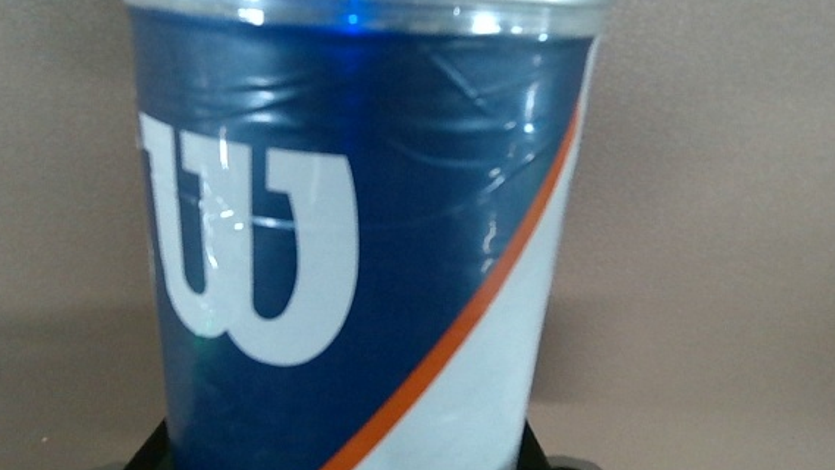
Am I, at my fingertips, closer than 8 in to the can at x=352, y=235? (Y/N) Y.
